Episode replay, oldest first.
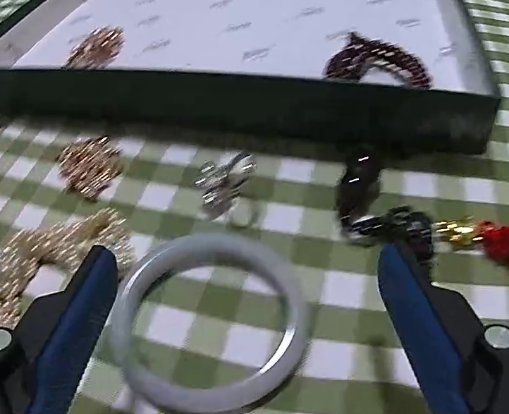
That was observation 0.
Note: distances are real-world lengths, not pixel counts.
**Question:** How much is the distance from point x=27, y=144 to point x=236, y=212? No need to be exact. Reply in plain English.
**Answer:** The distance is about 132mm.

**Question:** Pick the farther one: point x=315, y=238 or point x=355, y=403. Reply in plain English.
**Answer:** That would be point x=315, y=238.

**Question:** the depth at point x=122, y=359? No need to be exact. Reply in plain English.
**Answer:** 138mm or so.

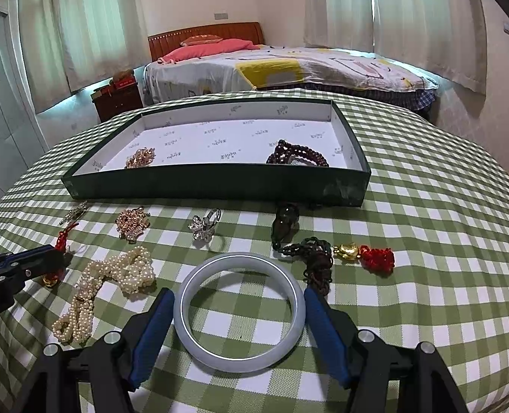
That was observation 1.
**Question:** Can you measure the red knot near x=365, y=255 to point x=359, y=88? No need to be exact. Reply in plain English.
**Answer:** My estimate is 877mm.

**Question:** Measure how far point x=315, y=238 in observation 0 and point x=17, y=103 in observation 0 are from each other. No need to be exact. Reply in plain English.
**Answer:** Best guess: 196mm.

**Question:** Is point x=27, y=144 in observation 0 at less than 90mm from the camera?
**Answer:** no

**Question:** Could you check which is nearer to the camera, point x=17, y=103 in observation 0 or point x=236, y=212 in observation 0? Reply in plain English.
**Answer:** I'd say point x=236, y=212 in observation 0.

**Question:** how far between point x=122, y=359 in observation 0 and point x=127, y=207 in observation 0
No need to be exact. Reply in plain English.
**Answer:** Straight line: 73mm.

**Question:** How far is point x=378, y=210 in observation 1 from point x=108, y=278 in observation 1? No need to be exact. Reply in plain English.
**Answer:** I get 219mm.

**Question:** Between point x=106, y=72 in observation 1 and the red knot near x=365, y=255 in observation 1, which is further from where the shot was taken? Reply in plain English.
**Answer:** I think point x=106, y=72 in observation 1.

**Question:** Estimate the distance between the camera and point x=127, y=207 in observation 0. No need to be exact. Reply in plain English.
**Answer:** Approximately 186mm.

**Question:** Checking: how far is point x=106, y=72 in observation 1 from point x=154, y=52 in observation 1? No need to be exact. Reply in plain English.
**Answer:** approx 540mm

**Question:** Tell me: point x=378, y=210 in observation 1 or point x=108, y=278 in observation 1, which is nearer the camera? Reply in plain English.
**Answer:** Point x=108, y=278 in observation 1.

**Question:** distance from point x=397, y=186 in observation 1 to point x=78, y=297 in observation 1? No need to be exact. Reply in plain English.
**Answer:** Roughly 291mm.

